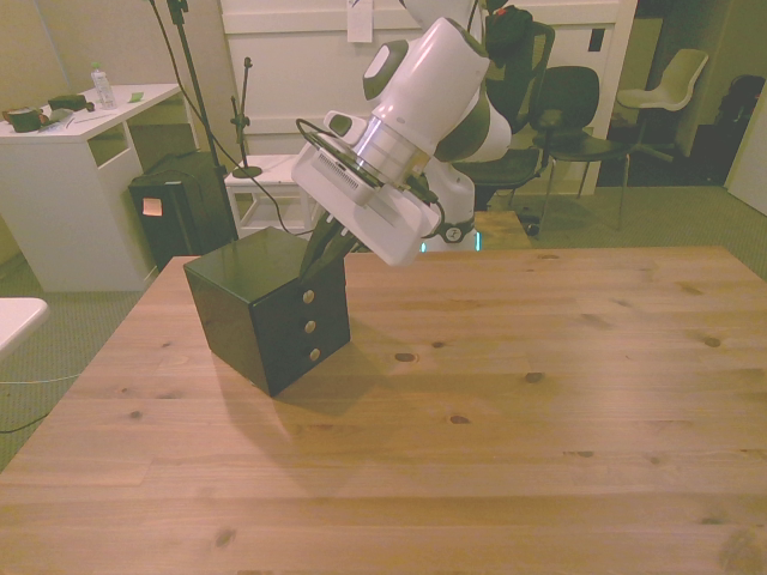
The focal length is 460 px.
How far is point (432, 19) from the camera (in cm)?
68.6
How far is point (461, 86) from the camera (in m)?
0.491
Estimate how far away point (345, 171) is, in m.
0.561
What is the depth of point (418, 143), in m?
0.509
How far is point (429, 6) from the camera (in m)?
0.674
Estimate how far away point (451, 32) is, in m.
0.482
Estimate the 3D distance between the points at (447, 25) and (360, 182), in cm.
18.8
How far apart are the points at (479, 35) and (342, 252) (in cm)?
38.4
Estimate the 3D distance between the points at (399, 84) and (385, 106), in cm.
2.7
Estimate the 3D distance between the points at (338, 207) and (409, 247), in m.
0.106
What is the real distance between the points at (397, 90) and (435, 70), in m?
0.046
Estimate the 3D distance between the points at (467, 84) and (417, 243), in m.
0.177
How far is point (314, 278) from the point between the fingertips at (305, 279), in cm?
1.4
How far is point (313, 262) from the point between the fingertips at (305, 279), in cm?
3.2
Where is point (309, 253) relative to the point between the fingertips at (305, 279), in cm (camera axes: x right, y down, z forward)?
0.9, -3.3, -1.7
